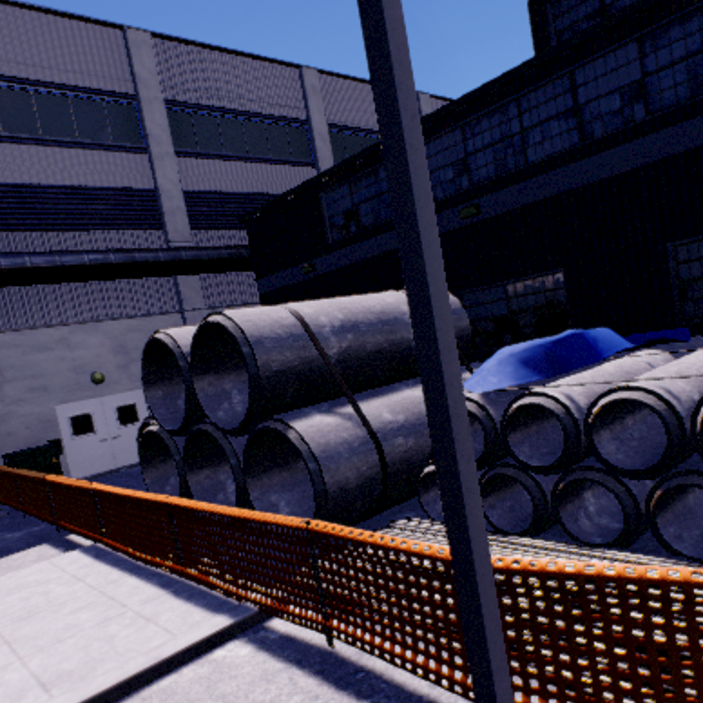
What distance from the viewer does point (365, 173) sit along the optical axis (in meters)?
16.4

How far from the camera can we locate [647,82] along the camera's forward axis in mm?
11244

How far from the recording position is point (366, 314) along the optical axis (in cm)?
1067

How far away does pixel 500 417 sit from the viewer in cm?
766

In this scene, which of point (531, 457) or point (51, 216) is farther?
point (51, 216)

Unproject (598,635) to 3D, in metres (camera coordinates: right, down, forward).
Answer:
(1.54, 1.77, 3.51)

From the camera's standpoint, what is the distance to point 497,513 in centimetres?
782

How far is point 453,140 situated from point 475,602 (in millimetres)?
12736

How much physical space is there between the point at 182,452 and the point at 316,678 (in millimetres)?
6976

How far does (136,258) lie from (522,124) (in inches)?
486

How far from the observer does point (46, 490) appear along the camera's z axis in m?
12.1

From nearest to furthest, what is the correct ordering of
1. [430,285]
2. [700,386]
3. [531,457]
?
[430,285]
[700,386]
[531,457]

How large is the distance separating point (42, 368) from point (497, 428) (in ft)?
51.3

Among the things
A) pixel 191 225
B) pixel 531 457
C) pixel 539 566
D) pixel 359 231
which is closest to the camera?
pixel 539 566

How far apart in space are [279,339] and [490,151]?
752 centimetres

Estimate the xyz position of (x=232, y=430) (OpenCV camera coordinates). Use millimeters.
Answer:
(-1948, 1315, 9316)

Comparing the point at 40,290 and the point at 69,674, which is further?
the point at 40,290

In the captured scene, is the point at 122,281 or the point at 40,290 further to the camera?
the point at 122,281

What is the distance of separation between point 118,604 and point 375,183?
493 inches

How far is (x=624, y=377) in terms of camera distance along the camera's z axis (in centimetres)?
802

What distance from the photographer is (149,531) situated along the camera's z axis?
26.9 ft

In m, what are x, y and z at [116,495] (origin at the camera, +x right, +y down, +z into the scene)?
(-3.70, 2.29, 8.81)

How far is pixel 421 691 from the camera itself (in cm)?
447
